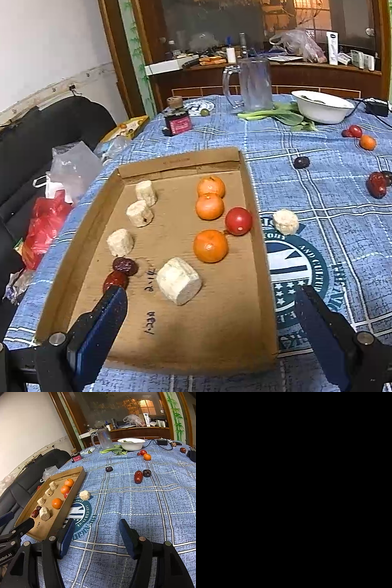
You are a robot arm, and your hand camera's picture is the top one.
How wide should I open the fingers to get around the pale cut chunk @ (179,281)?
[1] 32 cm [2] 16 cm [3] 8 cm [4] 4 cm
[4]
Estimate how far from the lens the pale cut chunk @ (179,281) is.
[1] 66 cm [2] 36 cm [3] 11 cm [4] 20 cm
[4]
